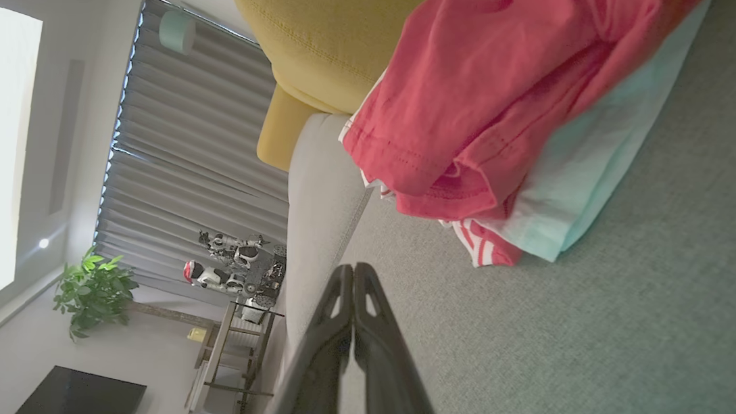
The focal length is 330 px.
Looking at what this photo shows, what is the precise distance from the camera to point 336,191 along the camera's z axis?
730mm

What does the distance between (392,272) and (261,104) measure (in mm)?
3665

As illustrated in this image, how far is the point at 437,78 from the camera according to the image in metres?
0.163

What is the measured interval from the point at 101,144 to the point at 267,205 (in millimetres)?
1739

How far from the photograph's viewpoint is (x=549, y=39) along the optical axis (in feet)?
0.446

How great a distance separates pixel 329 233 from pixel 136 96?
364.9cm

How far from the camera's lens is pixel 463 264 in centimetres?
20.9

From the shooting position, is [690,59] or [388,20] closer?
[690,59]

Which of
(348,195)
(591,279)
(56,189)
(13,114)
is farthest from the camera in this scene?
(56,189)

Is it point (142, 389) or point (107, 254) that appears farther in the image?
point (107, 254)

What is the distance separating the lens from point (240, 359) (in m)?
3.159

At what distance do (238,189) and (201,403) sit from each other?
231.8 centimetres

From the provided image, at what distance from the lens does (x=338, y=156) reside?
845 millimetres

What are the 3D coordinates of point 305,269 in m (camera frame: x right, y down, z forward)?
(-0.143, 0.143, 0.749)

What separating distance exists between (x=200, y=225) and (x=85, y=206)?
1.155 m

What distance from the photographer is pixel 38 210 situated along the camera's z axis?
290.8 cm

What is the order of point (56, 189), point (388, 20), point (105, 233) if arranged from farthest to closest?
point (105, 233), point (56, 189), point (388, 20)

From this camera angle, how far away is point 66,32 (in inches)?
103.72

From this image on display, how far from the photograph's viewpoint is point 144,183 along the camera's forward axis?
3.535m

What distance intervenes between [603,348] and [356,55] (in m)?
0.496

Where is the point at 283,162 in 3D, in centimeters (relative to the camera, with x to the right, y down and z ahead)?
(-74.1, -38.3, 295.5)

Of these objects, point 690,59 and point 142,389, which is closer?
point 690,59

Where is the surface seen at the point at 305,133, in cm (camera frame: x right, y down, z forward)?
(-42.1, -48.4, 228.2)
